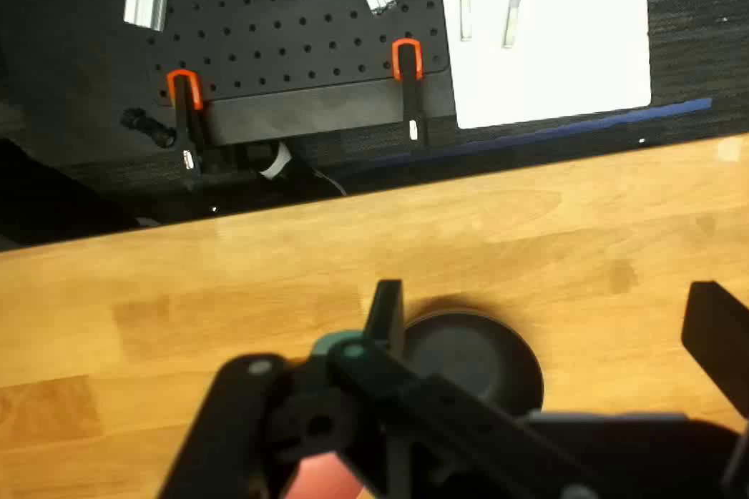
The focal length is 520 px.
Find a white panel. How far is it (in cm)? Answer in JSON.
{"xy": [551, 62], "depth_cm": 53.0}
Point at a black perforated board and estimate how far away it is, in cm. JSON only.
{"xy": [300, 49], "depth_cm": 52.6}
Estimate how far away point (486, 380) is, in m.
0.582
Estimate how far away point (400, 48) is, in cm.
51.8
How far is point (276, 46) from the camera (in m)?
0.525
